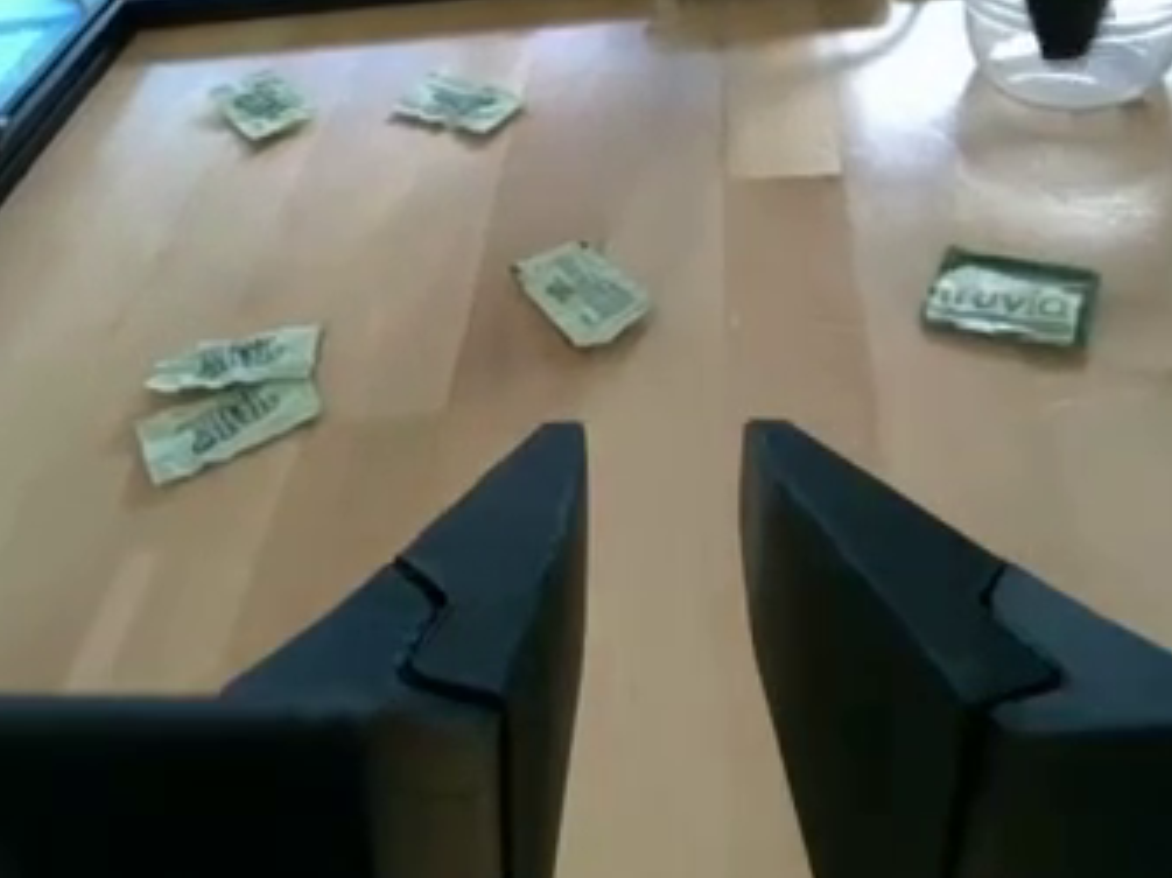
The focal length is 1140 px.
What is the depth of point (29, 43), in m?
2.644
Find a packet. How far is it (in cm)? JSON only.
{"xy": [1016, 299], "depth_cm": 38.4}
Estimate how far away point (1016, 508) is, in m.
0.320
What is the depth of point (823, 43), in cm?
53.6
